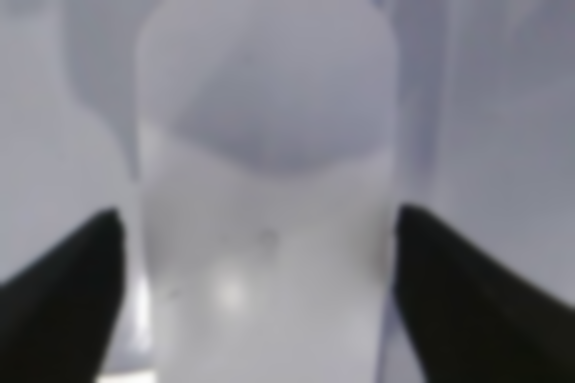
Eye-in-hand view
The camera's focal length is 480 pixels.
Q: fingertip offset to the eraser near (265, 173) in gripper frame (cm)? 0.2 centimeters right, then 1.6 centimeters up, then 0.3 centimeters forward.
